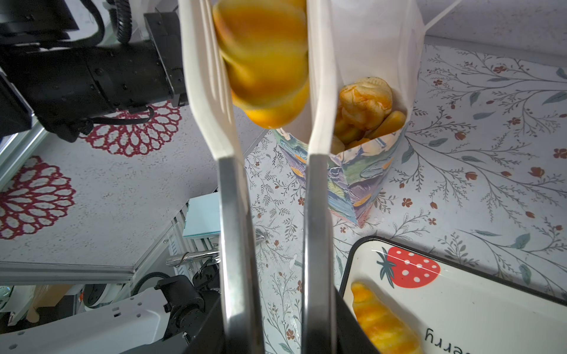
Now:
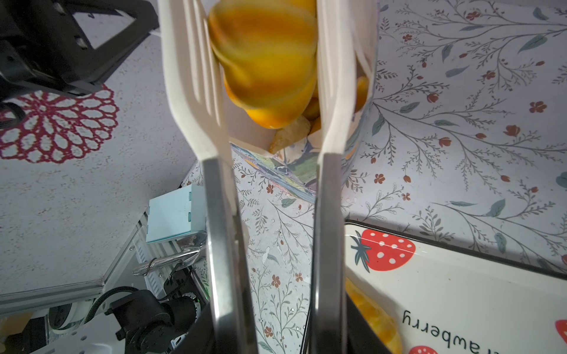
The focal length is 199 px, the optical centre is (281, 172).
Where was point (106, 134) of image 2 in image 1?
[167, 138]
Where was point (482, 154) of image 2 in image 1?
[507, 190]
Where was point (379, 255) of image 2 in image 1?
[404, 272]
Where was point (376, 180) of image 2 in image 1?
[403, 204]
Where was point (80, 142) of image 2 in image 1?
[147, 141]
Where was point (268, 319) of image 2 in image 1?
[291, 322]
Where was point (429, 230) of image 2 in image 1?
[454, 254]
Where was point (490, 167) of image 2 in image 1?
[515, 203]
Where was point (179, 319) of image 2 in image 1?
[208, 308]
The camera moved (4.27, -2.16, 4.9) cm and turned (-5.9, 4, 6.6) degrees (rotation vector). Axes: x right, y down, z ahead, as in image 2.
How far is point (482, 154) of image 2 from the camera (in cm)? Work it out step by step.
Same point in image 1: (507, 190)
Lens distortion: small
Without the rotation = (507, 190) rotated by (5.9, -4, -6.6) degrees = (477, 145)
Parallax in y = 145 - 154 = -9 px, too small to triangulate
Depth by eye ≈ 27.8 cm
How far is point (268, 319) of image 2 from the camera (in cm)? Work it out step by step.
Same point in image 1: (291, 322)
Lens distortion: small, but non-square pixels can throw off triangulation
Depth by eye ≈ 35.2 cm
